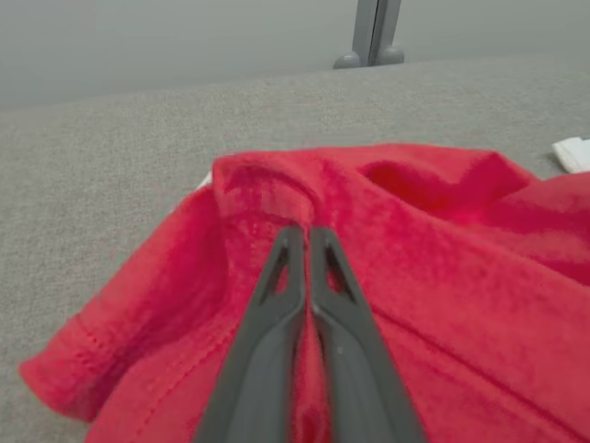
* **point (168, 55) depth estimate:** 20.6 inches
* **nearer to lens (point (80, 196) / point (186, 83)):** point (80, 196)
* **point (505, 10) camera range:** 23.9 inches
* **point (313, 133) depth from viewpoint:** 9.3 inches
* **nearer item, point (547, 70) vs point (32, 348):** point (32, 348)
